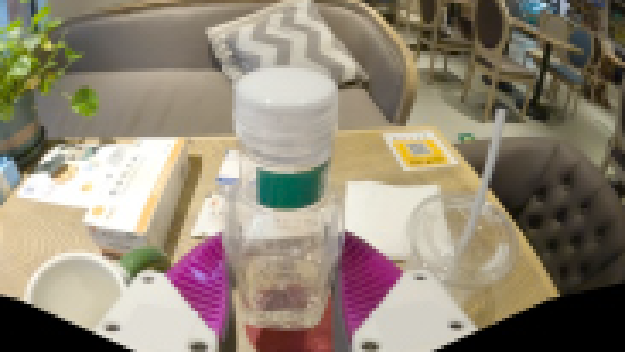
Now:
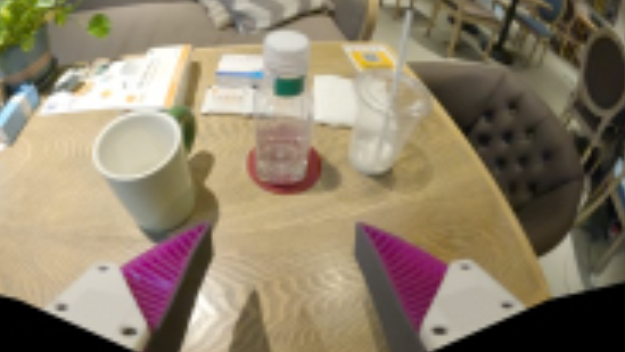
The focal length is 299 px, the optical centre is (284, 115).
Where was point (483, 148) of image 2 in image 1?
[533, 231]
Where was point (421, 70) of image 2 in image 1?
[471, 151]
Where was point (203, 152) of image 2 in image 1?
hidden
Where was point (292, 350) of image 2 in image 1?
out of view
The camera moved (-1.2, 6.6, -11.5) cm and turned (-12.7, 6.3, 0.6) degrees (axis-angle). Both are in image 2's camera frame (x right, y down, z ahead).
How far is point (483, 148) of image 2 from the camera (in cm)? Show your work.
Same point in image 1: (533, 231)
Lens distortion: too large to triangulate
Depth by eye ≈ 71.3 cm
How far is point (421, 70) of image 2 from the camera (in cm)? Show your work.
Same point in image 1: (471, 151)
Lens distortion: too large to triangulate
Depth by eye ≈ 74.4 cm
